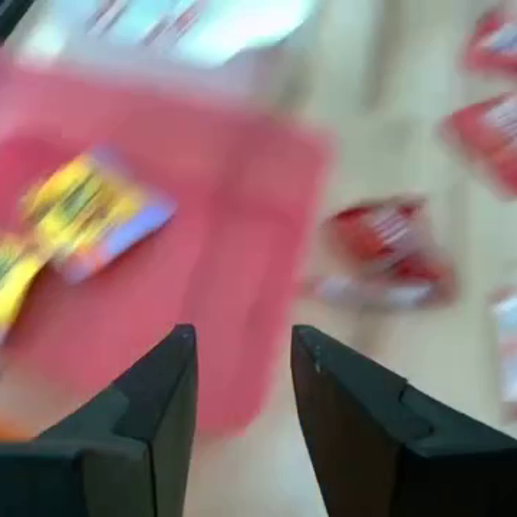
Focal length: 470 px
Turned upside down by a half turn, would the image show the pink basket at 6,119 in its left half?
No
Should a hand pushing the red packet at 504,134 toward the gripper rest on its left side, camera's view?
No
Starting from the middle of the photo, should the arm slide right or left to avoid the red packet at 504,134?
Left
